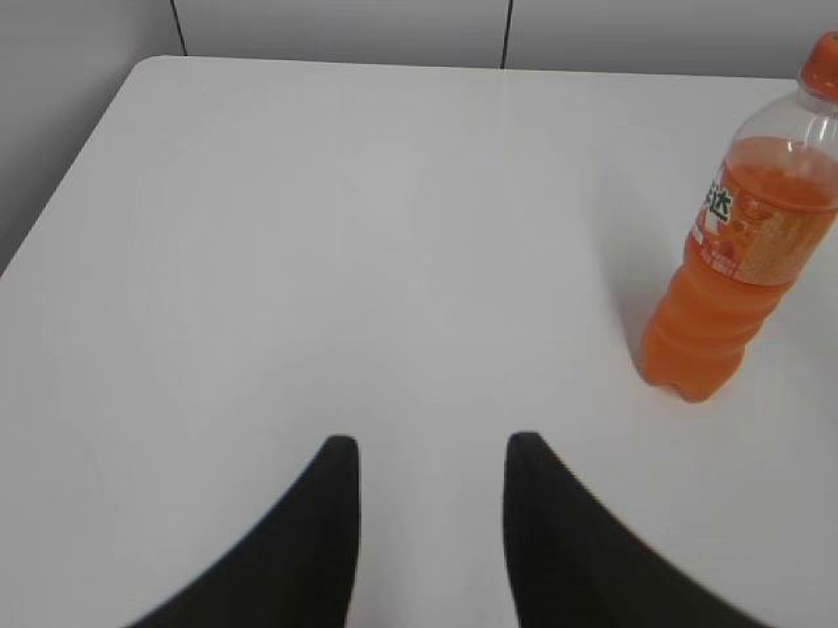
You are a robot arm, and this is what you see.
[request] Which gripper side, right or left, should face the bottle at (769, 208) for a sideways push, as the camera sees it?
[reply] right
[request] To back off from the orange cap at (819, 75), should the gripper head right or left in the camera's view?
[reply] left
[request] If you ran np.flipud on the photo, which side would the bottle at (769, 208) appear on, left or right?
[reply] right
